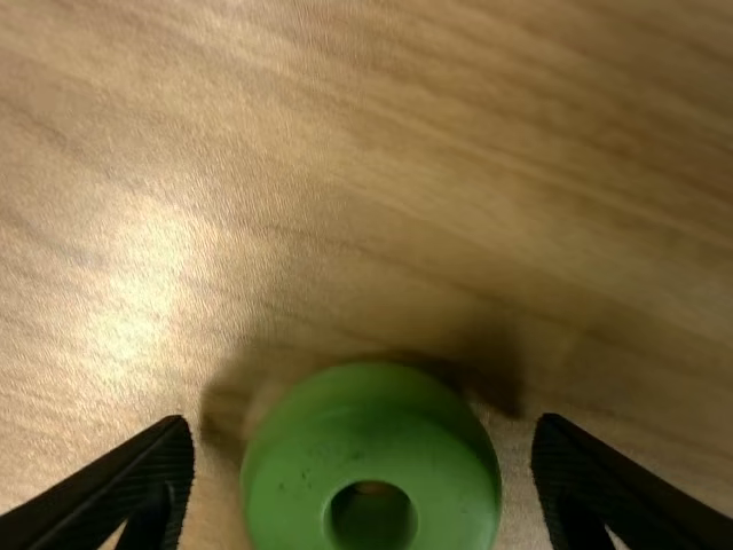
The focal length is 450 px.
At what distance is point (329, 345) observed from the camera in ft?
0.320

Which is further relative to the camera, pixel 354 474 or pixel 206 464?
pixel 206 464

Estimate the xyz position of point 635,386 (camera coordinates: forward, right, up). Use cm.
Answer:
(9.9, 6.2, -2.5)

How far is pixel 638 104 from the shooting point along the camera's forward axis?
88mm

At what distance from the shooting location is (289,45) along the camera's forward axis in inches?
3.40

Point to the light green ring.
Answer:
[372, 448]

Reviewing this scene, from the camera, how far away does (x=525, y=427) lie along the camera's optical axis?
3.97 inches

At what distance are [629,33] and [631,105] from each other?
0.014 metres

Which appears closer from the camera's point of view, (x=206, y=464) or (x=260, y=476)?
(x=260, y=476)

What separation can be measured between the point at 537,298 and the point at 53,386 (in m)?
0.110

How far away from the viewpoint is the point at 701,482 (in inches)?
4.06

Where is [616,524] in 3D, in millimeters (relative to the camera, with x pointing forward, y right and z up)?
(64, 37, -36)

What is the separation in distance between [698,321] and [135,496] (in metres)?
0.117

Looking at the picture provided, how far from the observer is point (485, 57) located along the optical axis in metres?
0.087

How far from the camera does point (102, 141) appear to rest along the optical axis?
0.090 meters

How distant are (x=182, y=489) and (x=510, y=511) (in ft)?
0.244

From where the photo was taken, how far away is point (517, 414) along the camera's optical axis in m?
0.100
